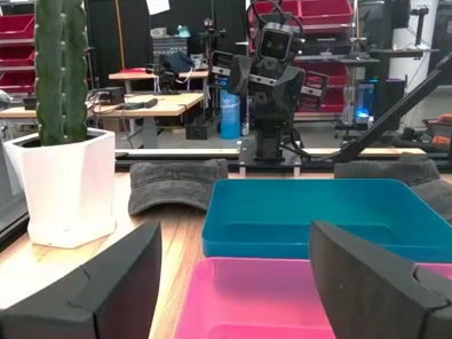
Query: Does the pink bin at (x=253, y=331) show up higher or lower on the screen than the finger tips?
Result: lower
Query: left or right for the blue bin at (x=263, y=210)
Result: right
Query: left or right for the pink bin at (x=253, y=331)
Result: right
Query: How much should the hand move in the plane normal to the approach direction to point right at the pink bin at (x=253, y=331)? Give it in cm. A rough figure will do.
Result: 4 centimetres to the right; 20 centimetres down
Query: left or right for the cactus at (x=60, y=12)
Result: left
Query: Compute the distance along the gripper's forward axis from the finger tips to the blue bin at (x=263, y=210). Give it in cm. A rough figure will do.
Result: 39 centimetres
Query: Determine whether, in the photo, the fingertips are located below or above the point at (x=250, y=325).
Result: above
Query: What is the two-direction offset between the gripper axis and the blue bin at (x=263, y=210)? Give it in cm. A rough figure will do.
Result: 7 centimetres to the right; 18 centimetres down
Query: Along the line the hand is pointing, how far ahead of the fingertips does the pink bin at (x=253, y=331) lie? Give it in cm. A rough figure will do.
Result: 18 centimetres
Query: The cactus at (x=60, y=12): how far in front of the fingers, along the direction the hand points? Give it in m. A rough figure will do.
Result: 0.40 metres
